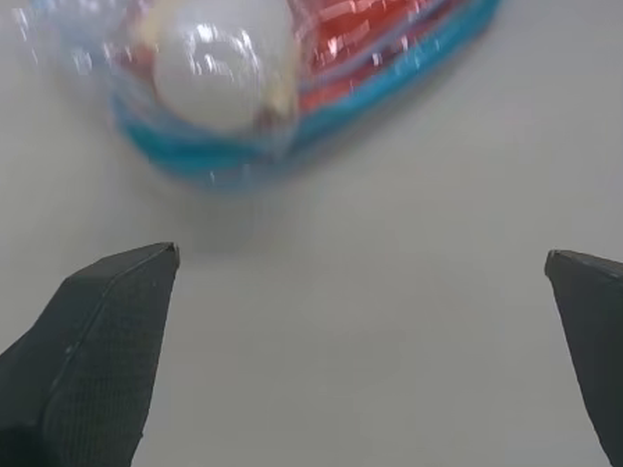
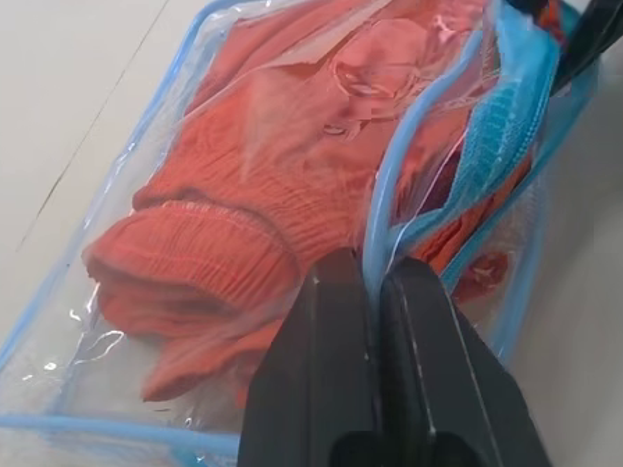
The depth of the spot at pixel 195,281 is 12.5cm.
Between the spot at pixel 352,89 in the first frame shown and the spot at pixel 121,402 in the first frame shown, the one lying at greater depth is the spot at pixel 352,89 in the first frame shown.
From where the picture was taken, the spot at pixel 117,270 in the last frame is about 14.2cm away.
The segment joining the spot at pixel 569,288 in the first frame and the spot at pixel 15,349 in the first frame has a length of 8.4cm.
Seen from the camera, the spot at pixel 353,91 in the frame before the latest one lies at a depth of 22.1cm.
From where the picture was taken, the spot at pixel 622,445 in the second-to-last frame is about 7.4cm away.
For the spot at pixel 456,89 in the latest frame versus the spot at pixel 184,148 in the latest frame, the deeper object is the spot at pixel 184,148 in the latest frame.
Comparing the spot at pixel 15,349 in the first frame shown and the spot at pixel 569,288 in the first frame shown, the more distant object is the spot at pixel 569,288 in the first frame shown.
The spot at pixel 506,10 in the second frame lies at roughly 13.5cm from the camera.
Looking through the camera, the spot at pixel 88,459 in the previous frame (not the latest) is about 6.4cm away.
